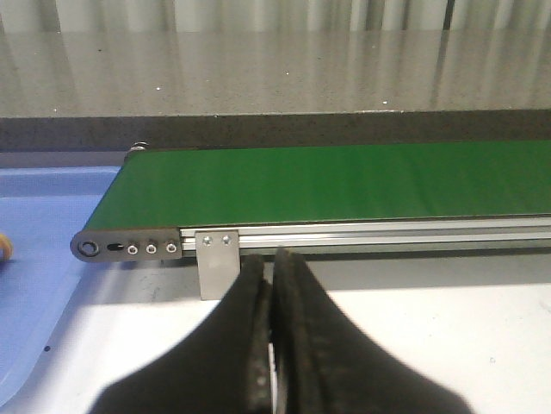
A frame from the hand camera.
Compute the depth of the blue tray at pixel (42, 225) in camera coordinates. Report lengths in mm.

455

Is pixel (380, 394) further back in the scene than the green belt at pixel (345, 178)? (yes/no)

no

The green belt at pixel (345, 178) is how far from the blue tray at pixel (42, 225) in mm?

324

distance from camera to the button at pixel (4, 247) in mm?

386

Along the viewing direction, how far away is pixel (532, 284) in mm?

371

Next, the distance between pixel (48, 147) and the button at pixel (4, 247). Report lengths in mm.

153

